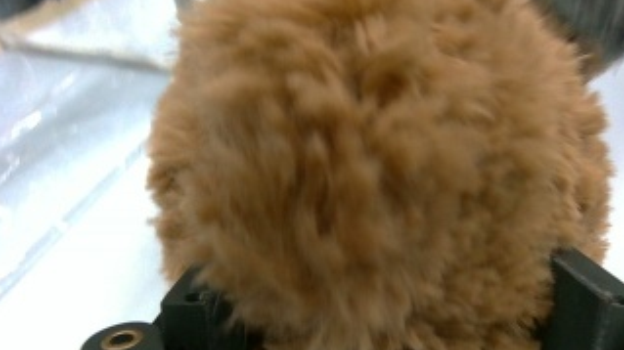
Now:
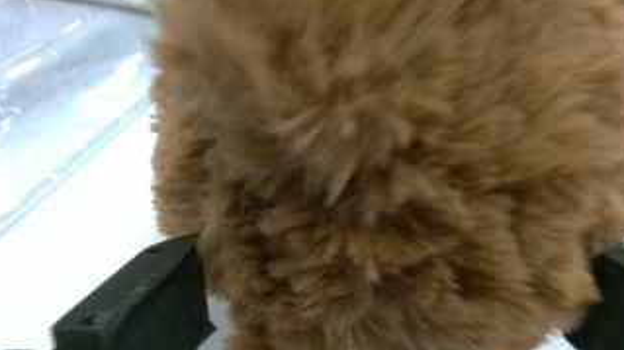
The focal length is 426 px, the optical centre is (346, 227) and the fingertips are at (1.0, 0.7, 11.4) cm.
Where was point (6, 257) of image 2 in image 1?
[5, 318]
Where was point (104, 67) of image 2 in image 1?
[99, 119]
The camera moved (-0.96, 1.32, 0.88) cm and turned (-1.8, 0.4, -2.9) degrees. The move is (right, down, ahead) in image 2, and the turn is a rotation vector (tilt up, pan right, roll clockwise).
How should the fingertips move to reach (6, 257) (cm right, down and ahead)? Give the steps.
In image 1: (5, 318)
Lens distortion: small
Corrected for the turn = (5, 318) rotated by (1.8, -0.4, 2.9) degrees = (-2, 287)
Disparity in y = 287 - 257 = 30 px
Pixels from centre = 287 - 227 = 60 px
Depth = (focal length * move down - pixels from centre * move ahead) / disparity = (426 * 1.32 - 60 * 0.88) / 30 = (562.32 - 52.8) / 30 = 509.52 / 30 = 17.0 cm
Right of the camera = (x - centre x) * depth / focal length = (6 - 346) * 17.0 / 426 = -13.6 cm
Down from the camera = (y - centre y) * depth / focal length = (257 - 227) * 17.0 / 426 = 1.2 cm
From the fingertips = (right, down, depth) - fingertips = (-13.6, 1.2, 17.0) - (1.0, 0.7, 11.4) = (-14.6, 0.5, 5.6) cm
Would the fingertips close on that exact spot? no
